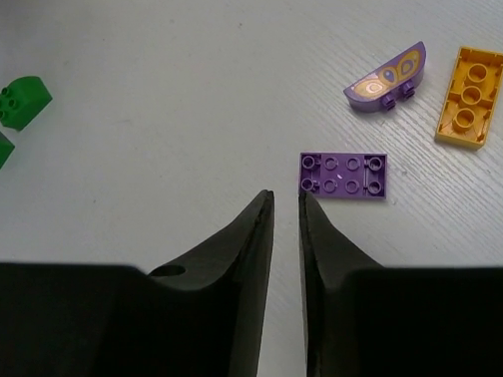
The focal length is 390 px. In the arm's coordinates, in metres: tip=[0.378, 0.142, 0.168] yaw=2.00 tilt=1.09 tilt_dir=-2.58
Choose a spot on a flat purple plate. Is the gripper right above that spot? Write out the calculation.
Flat purple plate: pixel (344, 175)
Going straight down, the gripper lands at: (344, 215)
Error right in the picture: about 0.003 m
Error up in the picture: about 0.028 m
Picture right, in the arm's axes = (cos(yaw), sin(yaw)) = (cos(2.00), sin(2.00)) = (-0.416, 0.909)
Picture up, in the arm's axes = (-sin(yaw), cos(yaw)) = (-0.909, -0.416)
Move = error right * picture right + error up * picture up = 0.003 * (-0.416, 0.909) + 0.028 * (-0.909, -0.416) = (-0.027, -0.009) m
Goal = tip + move = (0.378, 0.142) + (-0.027, -0.009) = (0.351, 0.133) m
Length of the move = sqrt((-0.027)^2 + (-0.009)^2) = 0.028 m
Lined up (within 0.02 m)? 0.028 >= 0.02, so no
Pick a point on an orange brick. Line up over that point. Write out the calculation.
Orange brick: pixel (472, 98)
Going straight down, the gripper lands at: (344, 215)
Error right in the picture: about 0.093 m
Error up in the picture: about 0.081 m
Picture right, in the arm's axes = (cos(yaw), sin(yaw)) = (cos(2.00), sin(2.00)) = (-0.416, 0.909)
Picture up, in the arm's axes = (-sin(yaw), cos(yaw)) = (-0.909, -0.416)
Move = error right * picture right + error up * picture up = 0.093 * (-0.416, 0.909) + 0.081 * (-0.909, -0.416) = (-0.112, 0.051) m
Goal = tip + move = (0.378, 0.142) + (-0.112, 0.051) = (0.266, 0.193) m
Length of the move = sqrt((-0.112)^2 + 0.051^2) = 0.123 m
Lined up already (within 0.02 m)? 0.123 >= 0.02, so no
